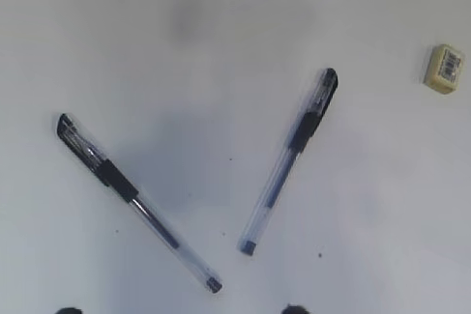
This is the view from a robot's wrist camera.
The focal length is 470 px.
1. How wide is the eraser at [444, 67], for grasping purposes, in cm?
2.4
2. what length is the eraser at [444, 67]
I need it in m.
0.034
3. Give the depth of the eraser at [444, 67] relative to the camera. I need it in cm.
36.2
